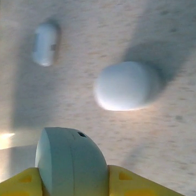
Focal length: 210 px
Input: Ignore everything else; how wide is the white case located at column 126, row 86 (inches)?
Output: roughly 1.6 inches
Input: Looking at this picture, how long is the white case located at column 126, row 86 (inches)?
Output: roughly 2.4 inches
